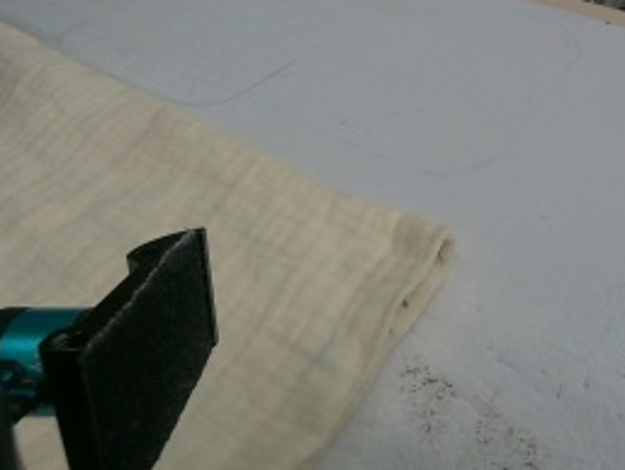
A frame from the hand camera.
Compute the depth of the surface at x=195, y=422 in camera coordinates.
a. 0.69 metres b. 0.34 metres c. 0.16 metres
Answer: c
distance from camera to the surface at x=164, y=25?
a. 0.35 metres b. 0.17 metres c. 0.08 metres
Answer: a
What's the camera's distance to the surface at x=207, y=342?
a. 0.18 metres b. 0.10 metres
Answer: b
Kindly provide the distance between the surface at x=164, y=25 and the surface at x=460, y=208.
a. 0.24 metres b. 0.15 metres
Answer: a
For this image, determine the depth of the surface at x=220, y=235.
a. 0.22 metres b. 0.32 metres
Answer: a
